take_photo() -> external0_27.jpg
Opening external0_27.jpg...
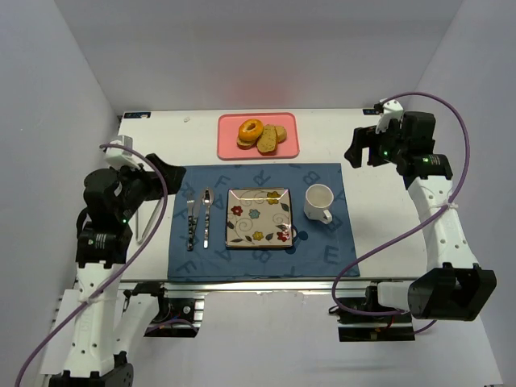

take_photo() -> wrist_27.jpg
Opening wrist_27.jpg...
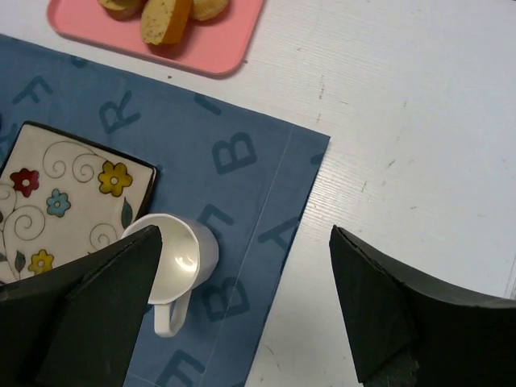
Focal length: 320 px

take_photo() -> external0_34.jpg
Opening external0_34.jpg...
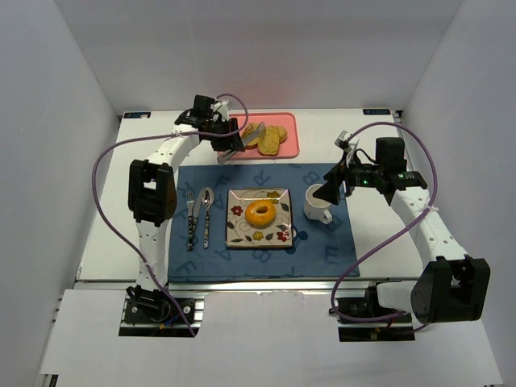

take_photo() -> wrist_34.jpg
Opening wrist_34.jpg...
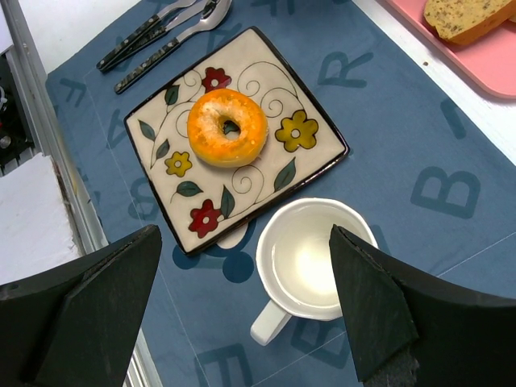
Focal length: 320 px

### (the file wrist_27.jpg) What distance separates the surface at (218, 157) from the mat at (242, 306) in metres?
0.190 meters.

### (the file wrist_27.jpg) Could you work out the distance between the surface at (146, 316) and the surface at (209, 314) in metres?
0.082 meters.

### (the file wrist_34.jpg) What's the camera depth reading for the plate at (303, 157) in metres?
0.340 meters.

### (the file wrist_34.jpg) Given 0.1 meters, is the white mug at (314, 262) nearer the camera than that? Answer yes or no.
No.

